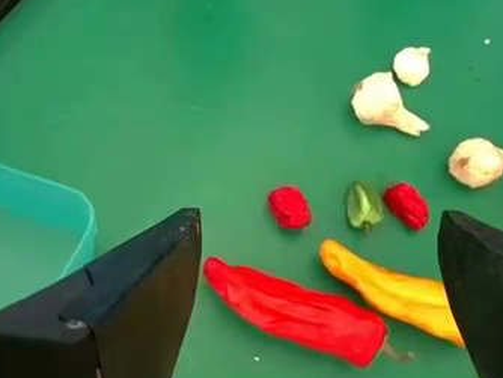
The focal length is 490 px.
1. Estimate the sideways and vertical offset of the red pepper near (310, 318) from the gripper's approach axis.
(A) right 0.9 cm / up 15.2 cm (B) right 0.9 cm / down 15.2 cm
(B) right 0.9 cm / down 15.2 cm
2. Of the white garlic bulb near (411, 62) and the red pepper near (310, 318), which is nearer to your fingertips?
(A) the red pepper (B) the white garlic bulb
(A) the red pepper
